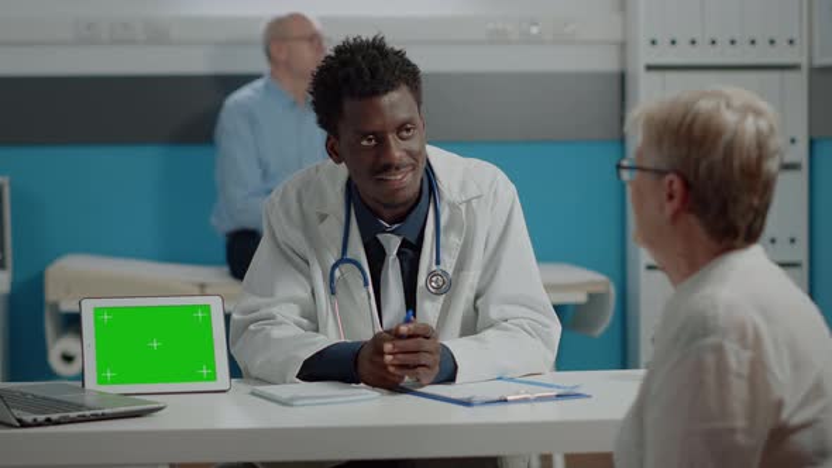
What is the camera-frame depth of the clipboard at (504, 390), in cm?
321.7
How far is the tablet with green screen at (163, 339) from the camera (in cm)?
337.6
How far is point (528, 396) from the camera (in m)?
3.166
